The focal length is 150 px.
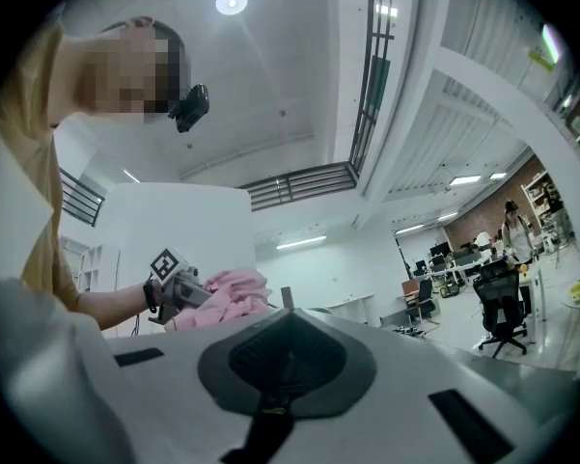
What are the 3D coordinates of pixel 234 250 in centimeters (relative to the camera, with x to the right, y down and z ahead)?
(-40.4, 13.3, 103.0)

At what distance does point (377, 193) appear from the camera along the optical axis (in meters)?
2.27

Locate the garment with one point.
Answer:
[228, 286]

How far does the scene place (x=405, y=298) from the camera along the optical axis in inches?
107.00

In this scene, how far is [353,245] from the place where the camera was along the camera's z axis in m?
3.63

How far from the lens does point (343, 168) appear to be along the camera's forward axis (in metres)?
3.33

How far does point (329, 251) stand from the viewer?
365.4 cm

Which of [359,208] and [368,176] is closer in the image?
[368,176]

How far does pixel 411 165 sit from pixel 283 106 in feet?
13.21

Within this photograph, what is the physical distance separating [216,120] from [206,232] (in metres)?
4.80

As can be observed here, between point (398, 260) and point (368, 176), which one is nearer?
point (368, 176)

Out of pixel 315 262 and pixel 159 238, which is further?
pixel 315 262

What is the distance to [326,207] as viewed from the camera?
9.644ft

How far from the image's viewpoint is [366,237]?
3.67 metres

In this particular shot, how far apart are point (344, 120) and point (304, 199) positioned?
3791 mm

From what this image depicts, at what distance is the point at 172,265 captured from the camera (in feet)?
0.83

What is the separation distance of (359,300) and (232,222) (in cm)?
309.6

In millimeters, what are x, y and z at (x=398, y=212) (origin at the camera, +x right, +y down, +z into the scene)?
(3265, -608, 3779)
